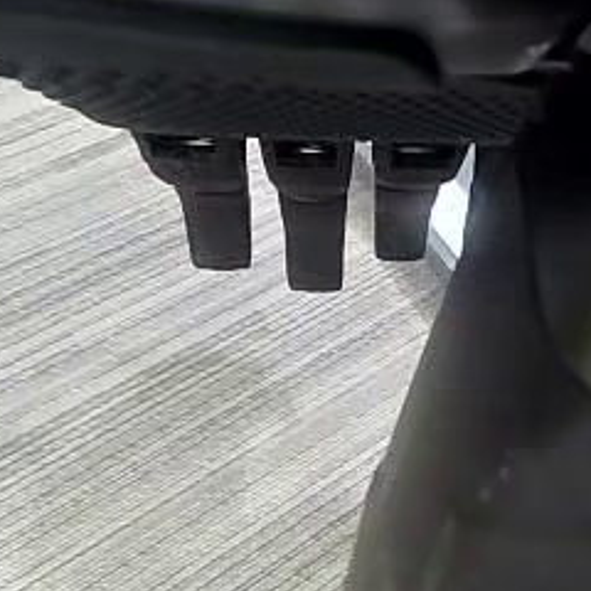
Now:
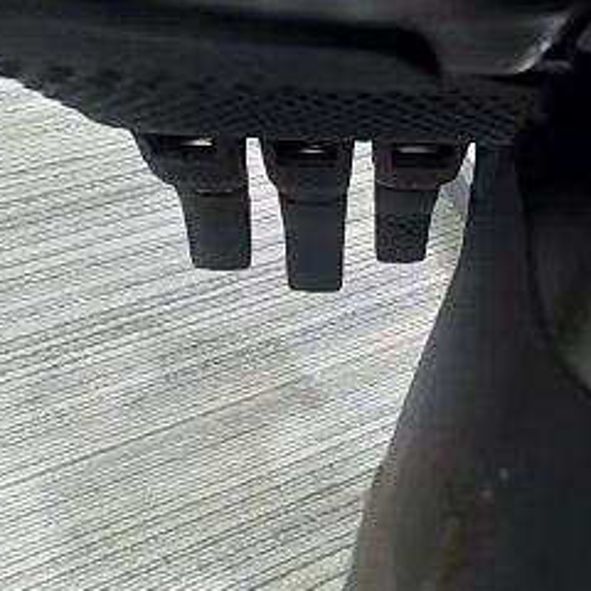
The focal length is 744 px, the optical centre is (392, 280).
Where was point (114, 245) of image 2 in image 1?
[92, 328]
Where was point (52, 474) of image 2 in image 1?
[79, 558]
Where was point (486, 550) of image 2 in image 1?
on the gripper
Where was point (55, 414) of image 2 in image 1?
[70, 502]
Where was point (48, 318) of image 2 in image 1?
[43, 412]
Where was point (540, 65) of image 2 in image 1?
on the gripper
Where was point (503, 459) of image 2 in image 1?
on the gripper
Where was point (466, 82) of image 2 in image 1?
on the gripper
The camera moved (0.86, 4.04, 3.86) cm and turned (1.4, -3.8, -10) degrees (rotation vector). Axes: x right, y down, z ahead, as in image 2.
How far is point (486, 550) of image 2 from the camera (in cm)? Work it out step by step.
In image 1: it moves with the camera, so can't triangulate
Estimated depth ≈ 6.7 cm
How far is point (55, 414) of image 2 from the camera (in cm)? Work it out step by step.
In image 1: (70, 502)
Lens distortion: small
Corrected for the turn = (70, 502) rotated by (-1.4, 3.8, 10) degrees = (91, 461)
Parallax in y = 461 - 414 = 47 px
Pixels from centre = 461 - 280 = 181 px
Depth = (focal length * move down - pixels from centre * move ahead) / parallax = (744 * 4.04 - 181 * 3.86) / 47 = (3005.76 - 698.66) / 47 = 2307.1 / 47 = 49.1 cm
